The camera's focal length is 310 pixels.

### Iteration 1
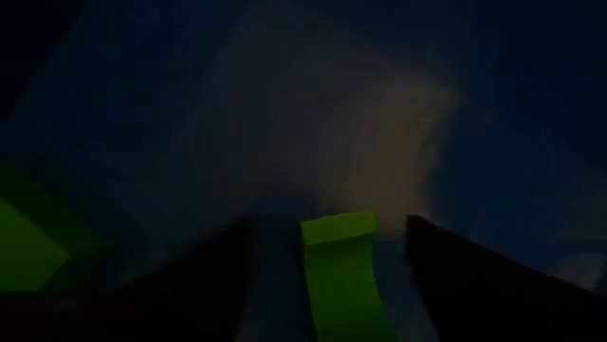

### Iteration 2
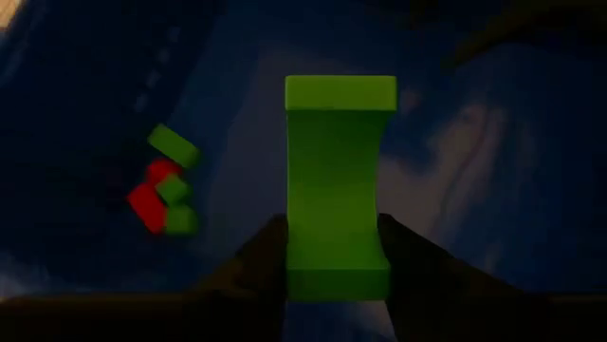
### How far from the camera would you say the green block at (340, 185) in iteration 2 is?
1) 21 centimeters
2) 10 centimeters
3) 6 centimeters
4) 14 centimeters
2

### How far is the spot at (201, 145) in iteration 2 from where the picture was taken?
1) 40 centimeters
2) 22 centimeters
1


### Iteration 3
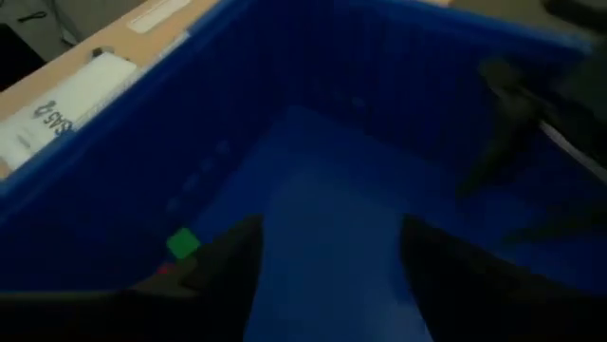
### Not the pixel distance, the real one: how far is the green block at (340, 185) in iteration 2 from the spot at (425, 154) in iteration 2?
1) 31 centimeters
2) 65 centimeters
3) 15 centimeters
1

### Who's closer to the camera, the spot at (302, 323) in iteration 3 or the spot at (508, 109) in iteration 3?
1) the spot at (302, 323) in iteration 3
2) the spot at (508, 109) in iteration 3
2

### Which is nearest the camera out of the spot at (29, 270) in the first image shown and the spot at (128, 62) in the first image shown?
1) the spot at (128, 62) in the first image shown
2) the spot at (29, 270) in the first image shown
2

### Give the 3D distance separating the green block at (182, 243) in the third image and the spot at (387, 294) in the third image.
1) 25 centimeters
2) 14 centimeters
1

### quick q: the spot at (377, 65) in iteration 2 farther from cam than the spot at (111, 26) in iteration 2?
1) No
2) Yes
2

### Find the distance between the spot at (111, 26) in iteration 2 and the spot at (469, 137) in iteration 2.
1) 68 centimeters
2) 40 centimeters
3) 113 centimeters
2

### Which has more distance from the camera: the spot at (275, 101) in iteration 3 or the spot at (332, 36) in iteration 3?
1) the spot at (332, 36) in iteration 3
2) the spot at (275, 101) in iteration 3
2

